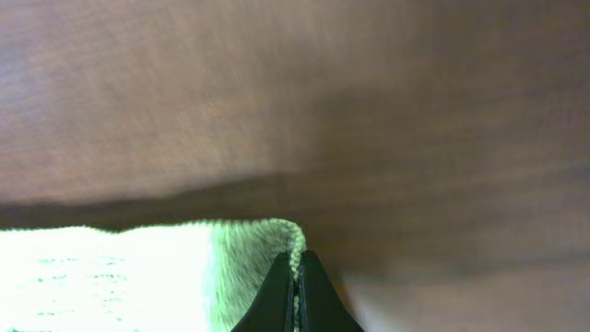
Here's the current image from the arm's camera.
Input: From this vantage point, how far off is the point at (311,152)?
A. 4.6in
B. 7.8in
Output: A
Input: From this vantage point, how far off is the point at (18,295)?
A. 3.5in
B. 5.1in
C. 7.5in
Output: B
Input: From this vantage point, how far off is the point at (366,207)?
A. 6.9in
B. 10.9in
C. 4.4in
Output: C
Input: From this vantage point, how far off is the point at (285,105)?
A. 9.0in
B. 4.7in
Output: B
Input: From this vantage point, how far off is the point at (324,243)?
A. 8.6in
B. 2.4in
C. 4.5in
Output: C
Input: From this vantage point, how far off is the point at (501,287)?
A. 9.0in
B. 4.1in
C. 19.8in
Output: B
